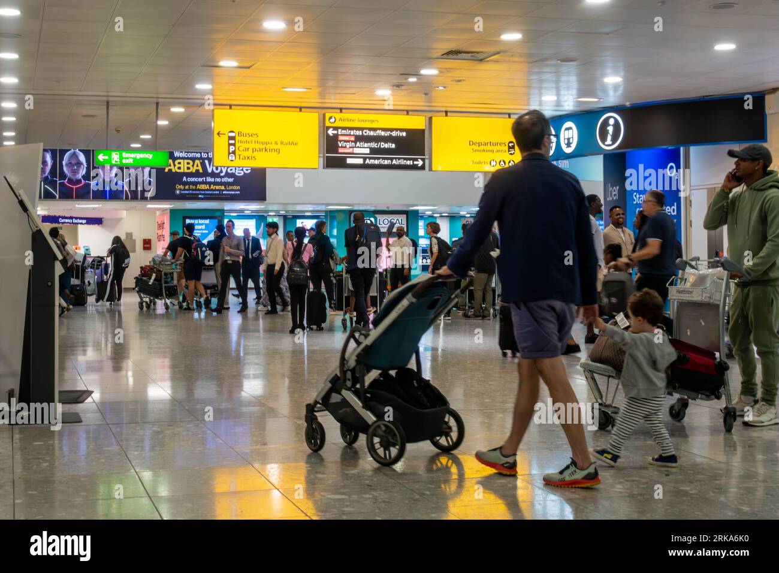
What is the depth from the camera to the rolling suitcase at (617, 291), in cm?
585.2
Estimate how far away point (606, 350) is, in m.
5.672
